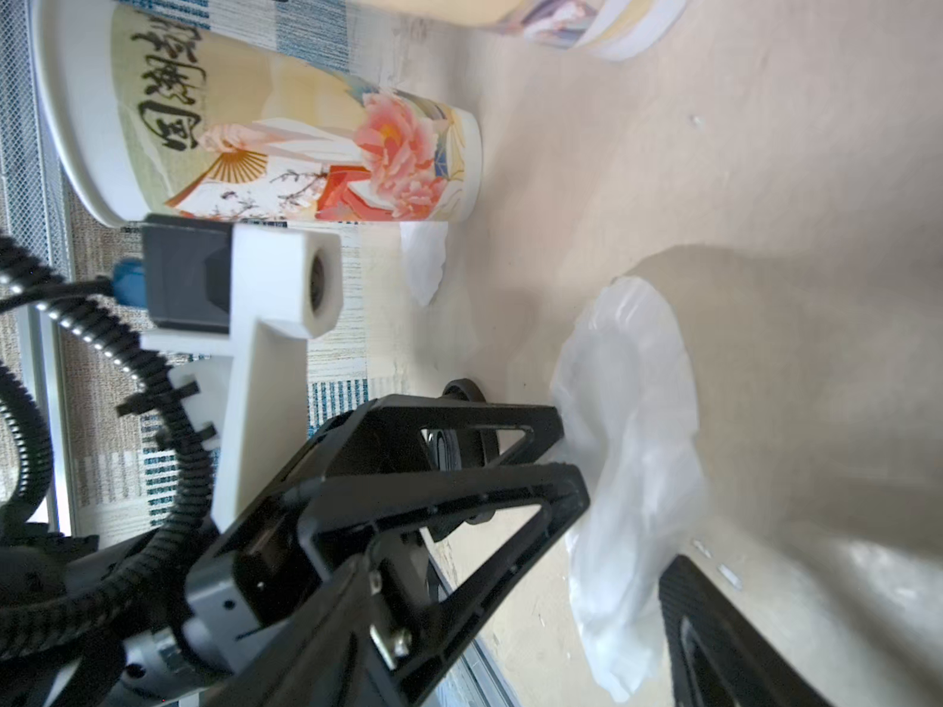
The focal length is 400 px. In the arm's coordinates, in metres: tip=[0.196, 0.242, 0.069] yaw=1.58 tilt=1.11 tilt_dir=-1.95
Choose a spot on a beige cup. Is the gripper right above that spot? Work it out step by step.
Beige cup: at (199, 125)
Where the gripper would land: (686, 523)
Gap right in the picture ≈ -0.136 m
Gap up in the picture ≈ 0.127 m
Picture right, in the arm's axes = (cos(yaw), sin(yaw)) = (cos(1.58), sin(1.58)) = (-0.009, 1.000)
Picture up, in the arm's axes = (-sin(yaw), cos(yaw)) = (-1.000, -0.009)
Move = gap right × picture right + gap up × picture up = -0.136 × (-0.009, 1.000) + 0.127 × (-1.000, -0.009) = (-0.126, -0.137) m
Goal = tip + move = (0.196, 0.242) + (-0.126, -0.137) = (0.070, 0.105) m
Distance to move = √((-0.126)² + (-0.137)²) = 0.186 m
Lined up (within 0.02 m)? 0.186 ≥ 0.02, so no
